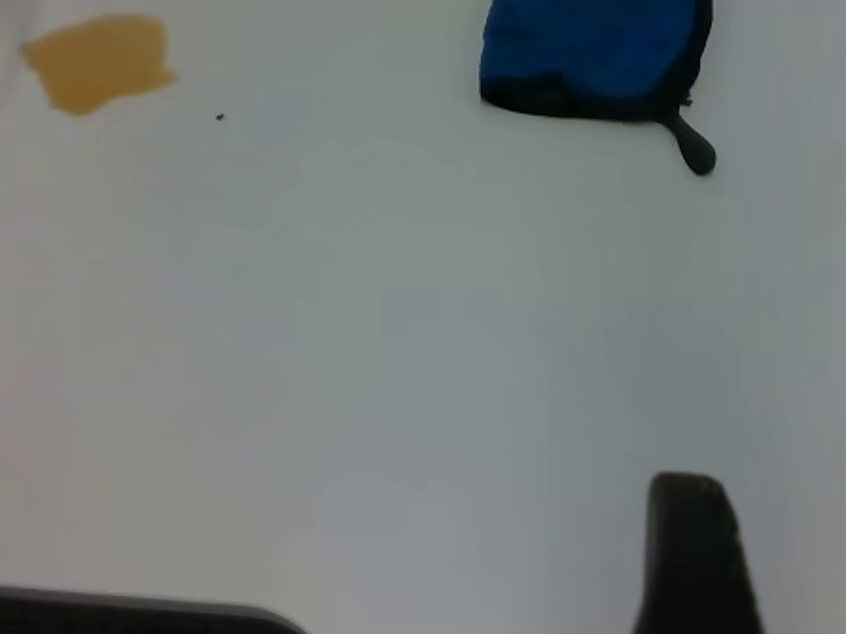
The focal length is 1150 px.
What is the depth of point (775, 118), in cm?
59.3
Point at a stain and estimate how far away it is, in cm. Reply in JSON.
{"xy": [91, 63], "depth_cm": 61.4}
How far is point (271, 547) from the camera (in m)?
0.48
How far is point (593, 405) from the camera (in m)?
0.51
